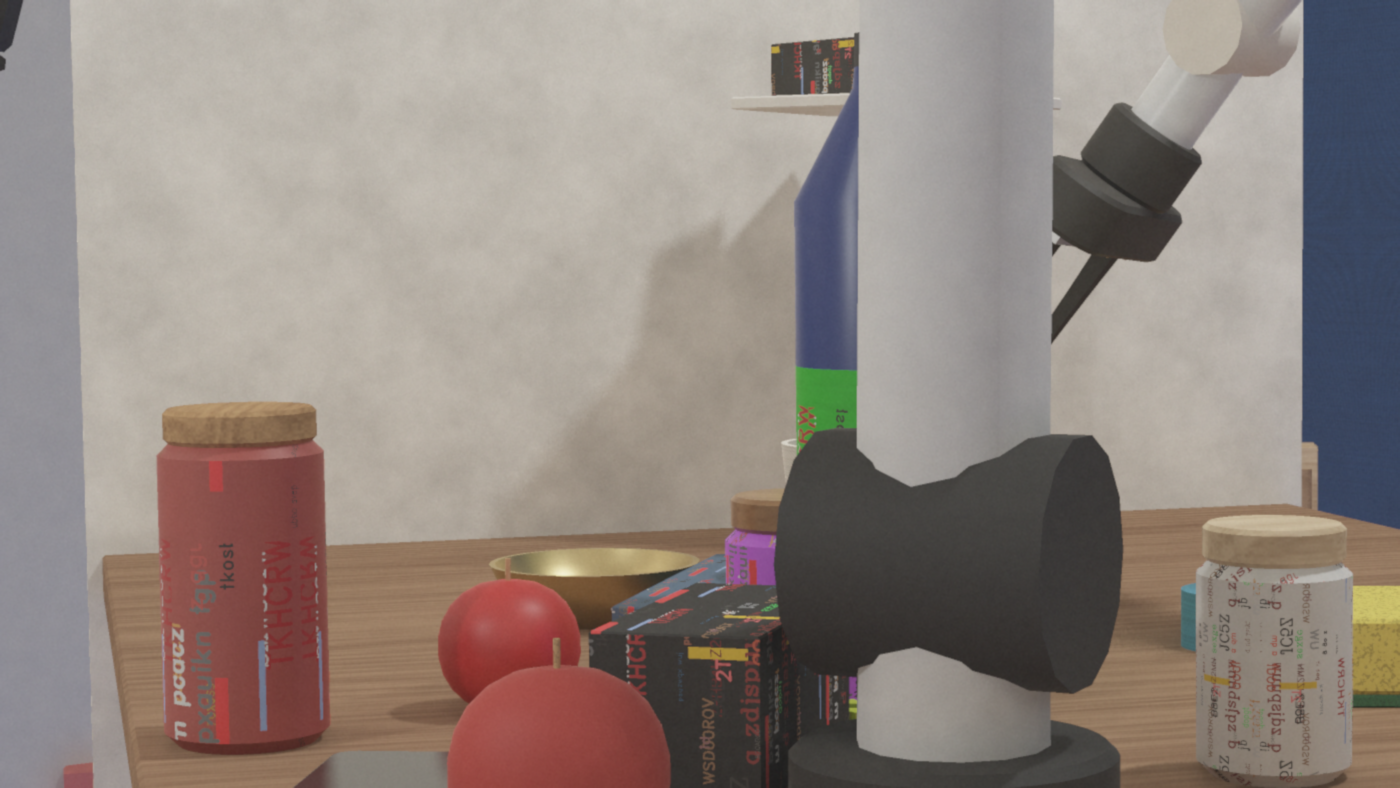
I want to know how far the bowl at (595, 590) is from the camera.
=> approximately 55.6 inches
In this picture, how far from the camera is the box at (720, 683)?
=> approximately 38.0 inches
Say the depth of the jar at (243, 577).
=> approximately 43.7 inches
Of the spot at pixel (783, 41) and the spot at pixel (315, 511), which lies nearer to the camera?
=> the spot at pixel (315, 511)
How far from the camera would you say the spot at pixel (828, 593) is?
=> approximately 36.5 inches
